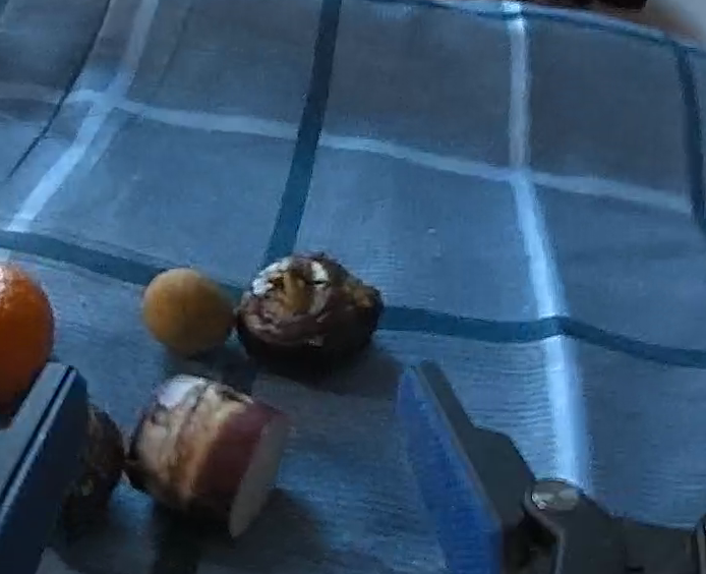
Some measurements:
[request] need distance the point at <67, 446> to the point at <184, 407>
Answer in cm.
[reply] 4.5
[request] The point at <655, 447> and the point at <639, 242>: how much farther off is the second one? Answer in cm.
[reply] 8.1
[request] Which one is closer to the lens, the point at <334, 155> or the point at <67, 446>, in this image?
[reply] point at <67, 446>
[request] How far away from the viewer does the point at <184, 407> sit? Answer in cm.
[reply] 14.3
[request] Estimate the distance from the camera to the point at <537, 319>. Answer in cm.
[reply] 21.8
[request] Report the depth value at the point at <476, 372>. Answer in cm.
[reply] 20.1
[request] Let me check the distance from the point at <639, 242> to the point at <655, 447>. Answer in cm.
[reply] 11.2
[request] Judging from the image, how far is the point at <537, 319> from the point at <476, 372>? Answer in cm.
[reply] 3.5
